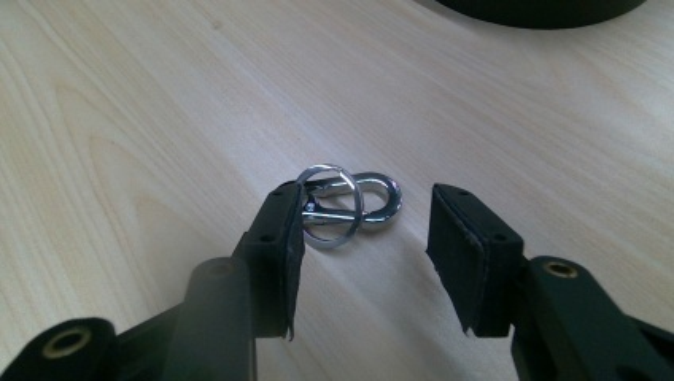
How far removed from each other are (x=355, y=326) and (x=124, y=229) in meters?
0.096

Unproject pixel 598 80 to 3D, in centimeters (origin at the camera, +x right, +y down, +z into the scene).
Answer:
(11.7, -4.9, 15.3)

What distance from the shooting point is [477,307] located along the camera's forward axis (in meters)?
0.073

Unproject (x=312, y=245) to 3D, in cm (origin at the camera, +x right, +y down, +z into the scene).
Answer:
(-0.9, 2.0, 12.8)

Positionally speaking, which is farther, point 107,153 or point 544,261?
point 107,153

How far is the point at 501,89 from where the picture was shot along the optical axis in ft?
0.503

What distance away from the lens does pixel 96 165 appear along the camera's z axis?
0.148m

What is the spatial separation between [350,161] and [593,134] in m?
0.101

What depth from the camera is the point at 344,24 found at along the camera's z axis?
0.574 ft

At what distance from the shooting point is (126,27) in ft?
0.600

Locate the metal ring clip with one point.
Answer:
(347, 205)

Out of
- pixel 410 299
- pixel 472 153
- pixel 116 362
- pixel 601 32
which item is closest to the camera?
pixel 116 362

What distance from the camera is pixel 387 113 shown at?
15.1cm

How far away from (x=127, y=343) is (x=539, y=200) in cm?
13.7

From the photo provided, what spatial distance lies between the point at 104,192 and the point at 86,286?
0.038 m

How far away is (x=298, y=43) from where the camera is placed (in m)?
0.171

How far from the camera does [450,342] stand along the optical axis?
0.113m

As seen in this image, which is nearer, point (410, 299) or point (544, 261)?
point (544, 261)
